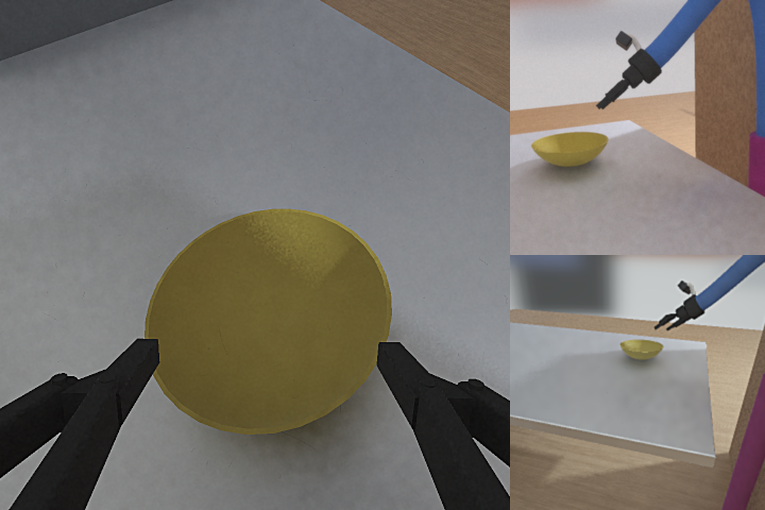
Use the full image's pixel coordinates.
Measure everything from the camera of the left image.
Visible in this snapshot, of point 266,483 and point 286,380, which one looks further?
point 286,380

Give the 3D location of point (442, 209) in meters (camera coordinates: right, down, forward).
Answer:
(0.173, -0.042, 0.309)

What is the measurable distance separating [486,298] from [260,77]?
0.463 meters

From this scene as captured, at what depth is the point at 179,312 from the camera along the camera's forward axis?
277mm

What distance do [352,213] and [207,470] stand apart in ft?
0.804

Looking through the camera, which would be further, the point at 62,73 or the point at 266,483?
the point at 62,73

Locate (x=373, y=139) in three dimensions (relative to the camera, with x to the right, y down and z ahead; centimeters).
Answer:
(13.7, -13.3, 39.2)

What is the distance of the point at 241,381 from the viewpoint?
0.250 metres

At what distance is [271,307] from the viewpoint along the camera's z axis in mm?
285

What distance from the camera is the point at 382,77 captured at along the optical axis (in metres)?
0.468

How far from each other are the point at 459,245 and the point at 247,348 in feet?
0.643

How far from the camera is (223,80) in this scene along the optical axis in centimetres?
56.9

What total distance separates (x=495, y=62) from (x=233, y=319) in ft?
6.520

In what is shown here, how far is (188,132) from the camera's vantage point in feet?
1.618

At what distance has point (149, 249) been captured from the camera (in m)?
0.367

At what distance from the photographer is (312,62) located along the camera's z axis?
0.539 meters

